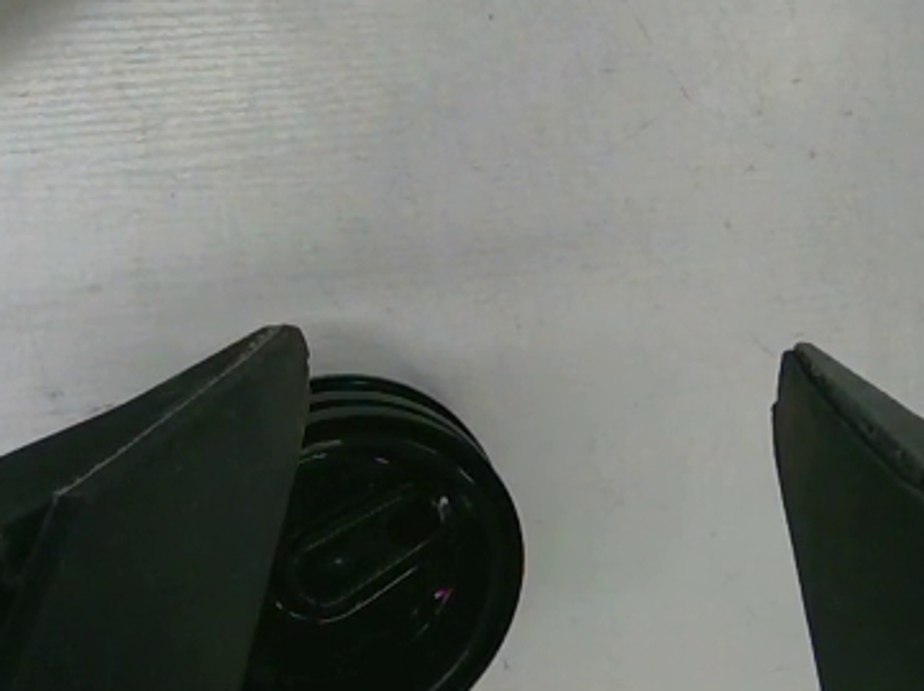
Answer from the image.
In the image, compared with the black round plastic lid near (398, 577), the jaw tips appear higher.
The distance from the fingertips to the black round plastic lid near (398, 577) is 14 cm.
